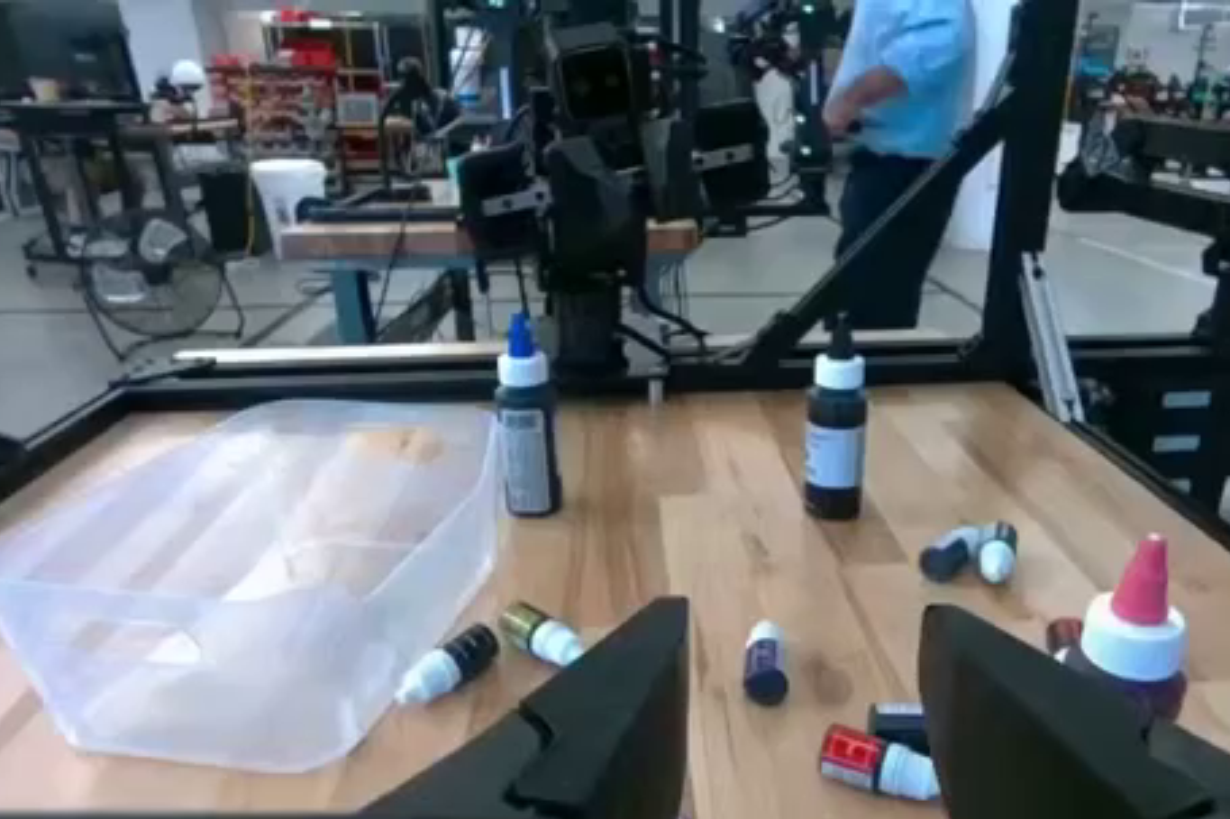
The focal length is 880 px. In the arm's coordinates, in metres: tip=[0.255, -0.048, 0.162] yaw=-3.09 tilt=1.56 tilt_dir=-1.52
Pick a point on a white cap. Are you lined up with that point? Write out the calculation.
White cap: pixel (1134, 652)
Where the gripper would land if lowered vertically: below the picture
Offset right in the picture ≈ 0.106 m
Offset up in the picture ≈ 0.131 m
Picture right, in the arm's axes = (cos(yaw), sin(yaw)) = (cos(-3.09), sin(-3.09)) = (-0.999, -0.052)
Picture up, in the arm's axes = (-sin(yaw), cos(yaw)) = (0.052, -0.999)
Move = offset right × picture right + offset up × picture up = 0.106 × (-0.999, -0.052) + 0.131 × (0.052, -0.999) = (-0.099, -0.136) m
New position = tip + move = (0.255, -0.048) + (-0.099, -0.136) = (0.156, -0.184) m
Length of the move = √((-0.099)² + (-0.136)²) = 0.168 m
Lined up (within 0.02 m)? 0.168 ≥ 0.02, so no
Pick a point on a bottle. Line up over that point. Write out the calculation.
Bottle: pixel (523, 366)
Where the gripper would land if lowered vertically: below the picture
Offset right in the picture ≈ -0.138 m
Offset up in the picture ≈ 0.397 m
Picture right, in the arm's axes = (cos(yaw), sin(yaw)) = (cos(-3.09), sin(-3.09)) = (-0.999, -0.052)
Picture up, in the arm's axes = (-sin(yaw), cos(yaw)) = (0.052, -0.999)
Move = offset right × picture right + offset up × picture up = -0.138 × (-0.999, -0.052) + 0.397 × (0.052, -0.999) = (0.159, -0.389) m
New position = tip + move = (0.255, -0.048) + (0.159, -0.389) = (0.414, -0.437) m
Length of the move = √(0.159² + (-0.389)²) = 0.420 m
Lined up before moving (within 0.02 m)? 0.420 ≥ 0.02, so no
